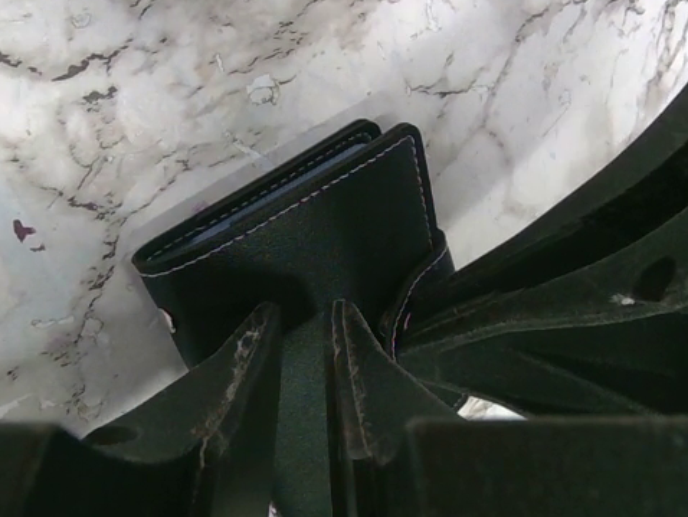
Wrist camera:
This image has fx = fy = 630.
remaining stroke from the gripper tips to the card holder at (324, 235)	2 cm
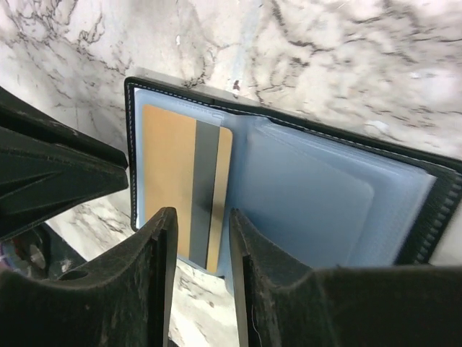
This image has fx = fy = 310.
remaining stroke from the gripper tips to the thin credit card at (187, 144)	3 cm
